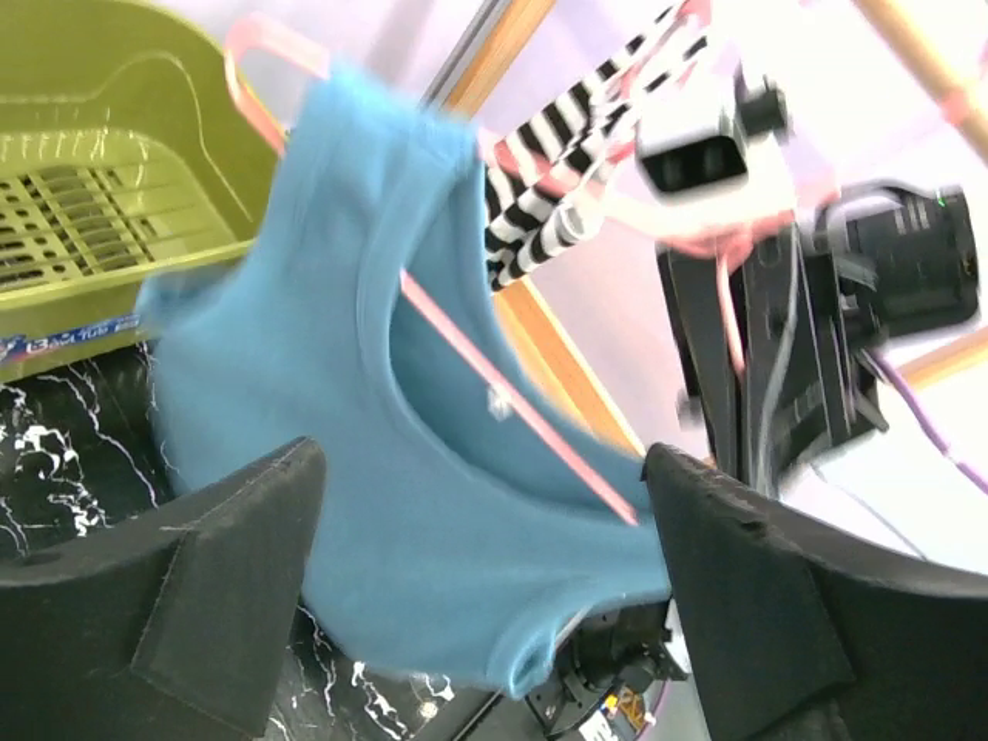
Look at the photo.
Prompt: Suppose the lens faces north horizontally: is the sticker located at (x=19, y=348) more to the west or east of the image centre?
Response: West.

Prompt: If the camera had to dodge the sticker located at (x=19, y=348), which way should it dodge, left or right?
Response: Right.

